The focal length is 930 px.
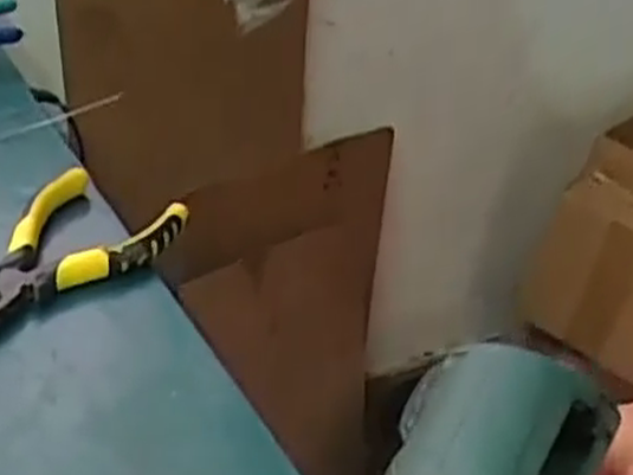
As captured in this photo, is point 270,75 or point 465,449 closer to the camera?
point 465,449

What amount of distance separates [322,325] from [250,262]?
0.17m

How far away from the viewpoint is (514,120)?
1053 mm

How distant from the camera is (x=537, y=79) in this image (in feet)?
3.37

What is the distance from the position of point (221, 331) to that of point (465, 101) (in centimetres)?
33.4

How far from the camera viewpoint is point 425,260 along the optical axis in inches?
44.46

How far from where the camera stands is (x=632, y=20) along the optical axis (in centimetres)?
105.8

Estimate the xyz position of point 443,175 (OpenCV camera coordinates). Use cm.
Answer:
(13.2, -6.4, 105.7)

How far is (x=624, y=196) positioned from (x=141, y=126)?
0.45 m

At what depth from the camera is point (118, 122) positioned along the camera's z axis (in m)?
0.80

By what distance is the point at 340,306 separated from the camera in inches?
41.92

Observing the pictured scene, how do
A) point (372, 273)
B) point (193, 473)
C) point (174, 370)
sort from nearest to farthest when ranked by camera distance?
point (193, 473), point (174, 370), point (372, 273)

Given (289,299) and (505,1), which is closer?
(505,1)

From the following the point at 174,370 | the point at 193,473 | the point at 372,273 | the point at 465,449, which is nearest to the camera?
the point at 465,449

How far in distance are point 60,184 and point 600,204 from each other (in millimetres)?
604

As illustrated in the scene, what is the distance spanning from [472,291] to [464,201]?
146mm

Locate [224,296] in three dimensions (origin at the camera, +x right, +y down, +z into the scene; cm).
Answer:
(-9.3, 6.0, 94.3)

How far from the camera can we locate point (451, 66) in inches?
36.49

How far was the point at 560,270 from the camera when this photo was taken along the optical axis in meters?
1.04

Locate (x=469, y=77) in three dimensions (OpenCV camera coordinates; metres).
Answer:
(0.142, -0.151, 0.955)

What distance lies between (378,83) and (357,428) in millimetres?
472

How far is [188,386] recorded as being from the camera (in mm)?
405

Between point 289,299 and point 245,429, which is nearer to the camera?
point 245,429
